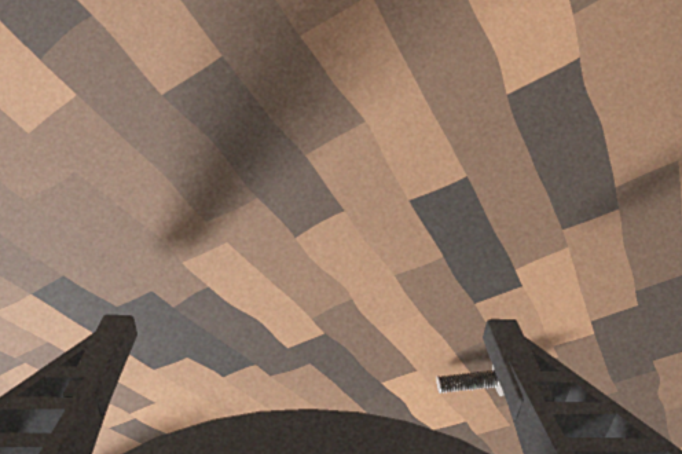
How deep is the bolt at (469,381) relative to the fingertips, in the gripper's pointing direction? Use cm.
~2.1 cm
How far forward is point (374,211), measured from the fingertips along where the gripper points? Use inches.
~0.4 in
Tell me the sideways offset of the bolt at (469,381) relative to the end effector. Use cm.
5.1 cm to the right
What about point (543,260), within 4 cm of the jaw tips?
no
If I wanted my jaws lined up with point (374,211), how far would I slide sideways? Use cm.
1.5 cm to the right
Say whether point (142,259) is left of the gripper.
yes
